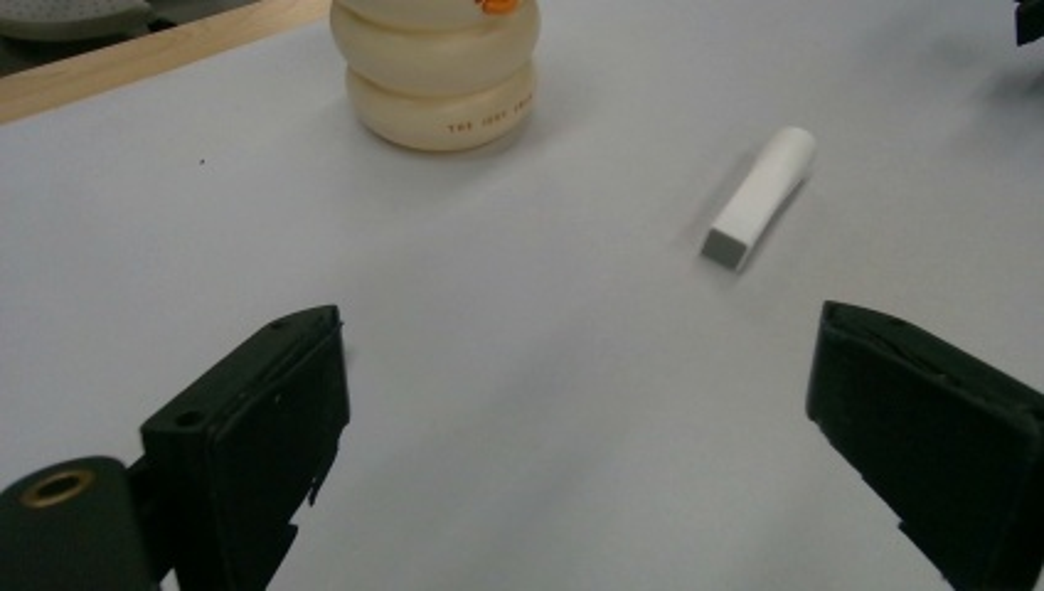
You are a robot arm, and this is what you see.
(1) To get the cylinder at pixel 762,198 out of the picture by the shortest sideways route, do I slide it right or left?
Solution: Right
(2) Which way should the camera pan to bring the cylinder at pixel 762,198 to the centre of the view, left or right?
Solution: Right
